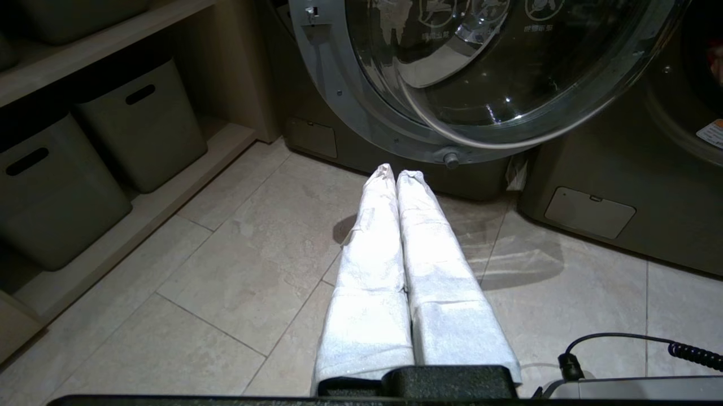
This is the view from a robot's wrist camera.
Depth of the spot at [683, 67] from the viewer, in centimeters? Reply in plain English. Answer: The z-distance from the camera to the spot at [683, 67] is 58.3 cm.
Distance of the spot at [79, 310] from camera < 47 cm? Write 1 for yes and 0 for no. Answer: 0
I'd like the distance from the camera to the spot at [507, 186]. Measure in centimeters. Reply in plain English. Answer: The camera sees the spot at [507, 186] at a depth of 101.6 cm.
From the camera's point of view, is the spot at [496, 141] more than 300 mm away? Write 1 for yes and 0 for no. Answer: 1
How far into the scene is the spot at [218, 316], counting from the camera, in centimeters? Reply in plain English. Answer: The distance between the lens and the spot at [218, 316] is 80.9 cm.
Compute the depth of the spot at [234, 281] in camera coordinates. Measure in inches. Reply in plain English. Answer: From where the picture was taken, the spot at [234, 281] is about 34.2 in away.
